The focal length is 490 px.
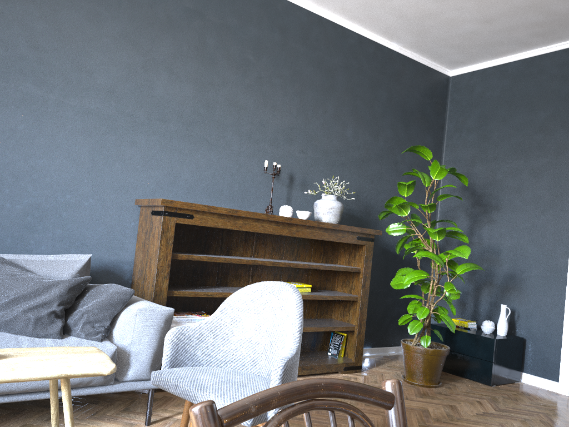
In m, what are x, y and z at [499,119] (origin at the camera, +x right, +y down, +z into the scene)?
(2.09, -0.99, 4.77)

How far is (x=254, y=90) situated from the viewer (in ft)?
12.6

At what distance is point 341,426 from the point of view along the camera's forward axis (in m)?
2.75

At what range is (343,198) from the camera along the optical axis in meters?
4.01

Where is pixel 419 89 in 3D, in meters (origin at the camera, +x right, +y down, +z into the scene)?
(1.37, -1.34, 5.00)

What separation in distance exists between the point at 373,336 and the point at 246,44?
9.39 ft

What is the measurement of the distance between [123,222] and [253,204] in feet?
3.37

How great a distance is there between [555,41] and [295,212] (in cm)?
276

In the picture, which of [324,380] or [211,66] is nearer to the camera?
[324,380]

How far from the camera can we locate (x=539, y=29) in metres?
4.15

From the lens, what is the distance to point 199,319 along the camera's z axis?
318 centimetres

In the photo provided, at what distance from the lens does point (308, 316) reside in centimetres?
417

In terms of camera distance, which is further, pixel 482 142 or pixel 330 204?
pixel 482 142

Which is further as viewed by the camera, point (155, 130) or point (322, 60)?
point (322, 60)

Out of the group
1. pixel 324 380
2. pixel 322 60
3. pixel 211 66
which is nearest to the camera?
pixel 324 380

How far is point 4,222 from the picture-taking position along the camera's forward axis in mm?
2865

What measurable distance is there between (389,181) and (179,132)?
2190 millimetres

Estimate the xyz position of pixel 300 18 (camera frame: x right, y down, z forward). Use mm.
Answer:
(131, -1681, 4088)

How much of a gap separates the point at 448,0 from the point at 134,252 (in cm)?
304

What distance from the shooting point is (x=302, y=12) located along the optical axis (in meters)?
4.10

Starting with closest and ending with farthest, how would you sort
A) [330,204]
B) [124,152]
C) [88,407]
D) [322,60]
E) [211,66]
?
[88,407] < [124,152] < [211,66] < [330,204] < [322,60]

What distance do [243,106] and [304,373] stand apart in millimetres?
2074

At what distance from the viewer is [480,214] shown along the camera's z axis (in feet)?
15.8
